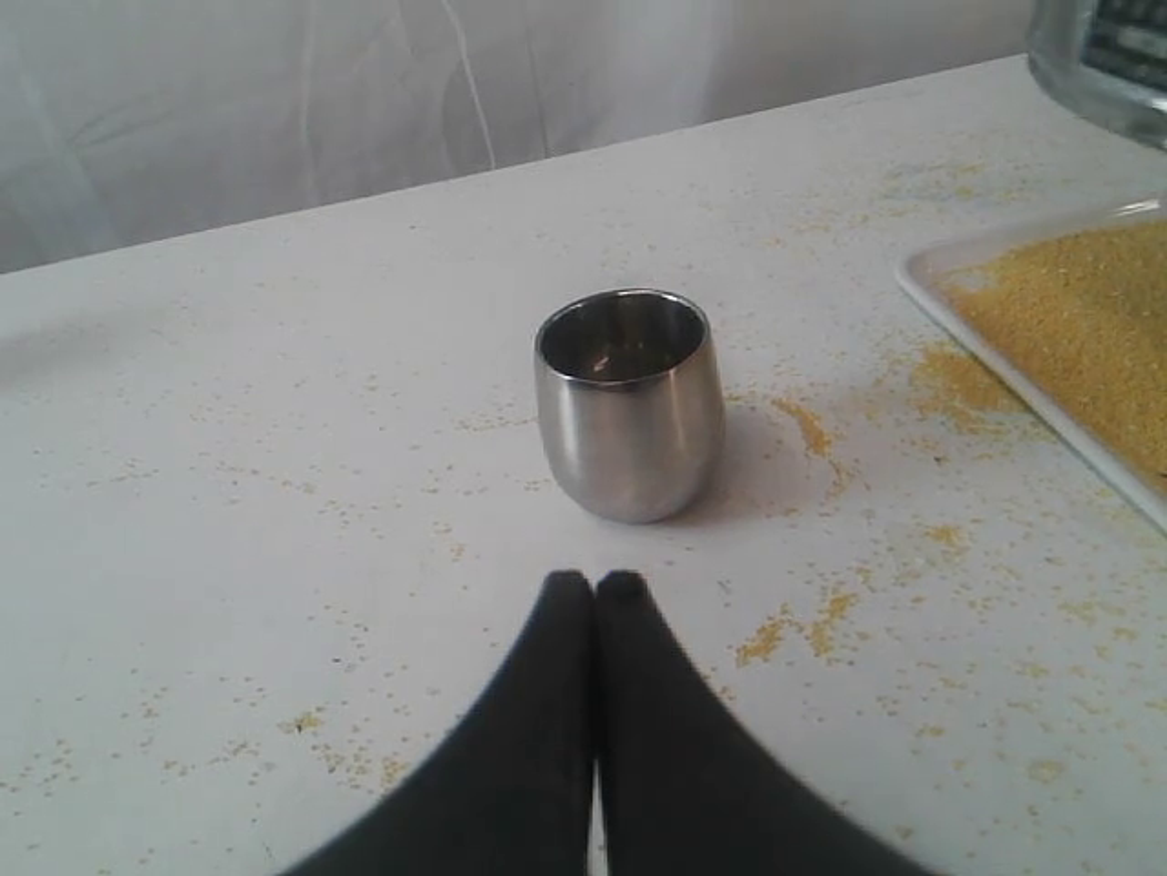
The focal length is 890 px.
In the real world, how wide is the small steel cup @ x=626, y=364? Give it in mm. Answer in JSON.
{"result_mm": 68}
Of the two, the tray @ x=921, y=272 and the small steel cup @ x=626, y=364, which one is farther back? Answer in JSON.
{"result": "tray"}
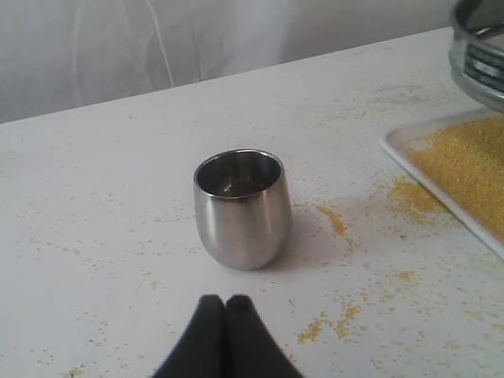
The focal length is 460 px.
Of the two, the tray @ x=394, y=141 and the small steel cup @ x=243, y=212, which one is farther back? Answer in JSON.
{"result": "tray"}
